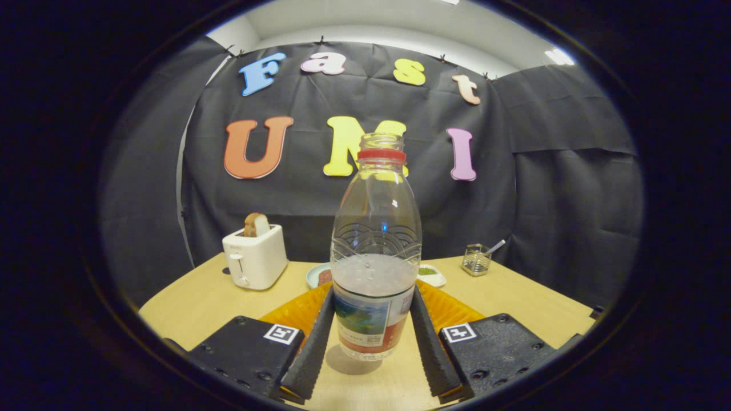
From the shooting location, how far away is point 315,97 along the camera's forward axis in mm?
645

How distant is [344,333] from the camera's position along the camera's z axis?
0.117 metres

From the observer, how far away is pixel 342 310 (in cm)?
11.2

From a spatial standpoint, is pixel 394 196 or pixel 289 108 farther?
pixel 289 108

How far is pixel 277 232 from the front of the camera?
519 mm

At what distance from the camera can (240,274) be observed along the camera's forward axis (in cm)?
37.1

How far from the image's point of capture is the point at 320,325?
8.6cm

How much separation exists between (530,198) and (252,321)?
1.211 meters

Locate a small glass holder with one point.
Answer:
(476, 260)

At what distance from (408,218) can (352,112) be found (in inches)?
30.42

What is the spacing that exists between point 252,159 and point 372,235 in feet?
2.420

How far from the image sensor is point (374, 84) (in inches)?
27.42

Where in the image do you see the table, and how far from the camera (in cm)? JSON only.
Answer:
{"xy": [514, 302], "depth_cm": 35.4}

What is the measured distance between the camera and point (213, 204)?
0.572 meters

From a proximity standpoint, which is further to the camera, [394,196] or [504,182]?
[504,182]

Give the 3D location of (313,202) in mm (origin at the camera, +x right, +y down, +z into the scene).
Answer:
(-214, -44, 664)

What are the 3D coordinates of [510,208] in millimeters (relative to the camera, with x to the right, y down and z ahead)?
(814, -28, 876)

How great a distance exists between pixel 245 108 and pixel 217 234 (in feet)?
2.164

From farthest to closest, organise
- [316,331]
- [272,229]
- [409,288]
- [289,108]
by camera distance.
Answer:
[289,108] → [272,229] → [409,288] → [316,331]
